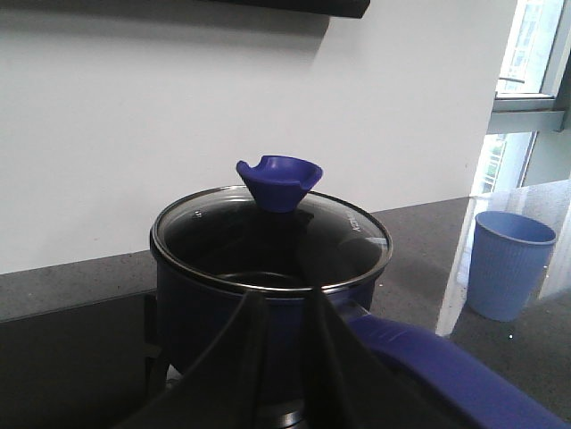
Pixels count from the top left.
<question>Which is nearer to us in this shot, the ribbed light blue cup located at (512, 248) or the lid located at (238, 246)?</question>
<answer>lid</answer>
<question>What is the distance between the lid located at (238, 246) and the ribbed light blue cup located at (512, 248), measured point to point in cm? Number only.</question>
<answer>30.2</answer>
<question>Give me the longest visible dimension of the ribbed light blue cup located at (512, 248). [cm] Number only.</question>
<answer>11.8</answer>
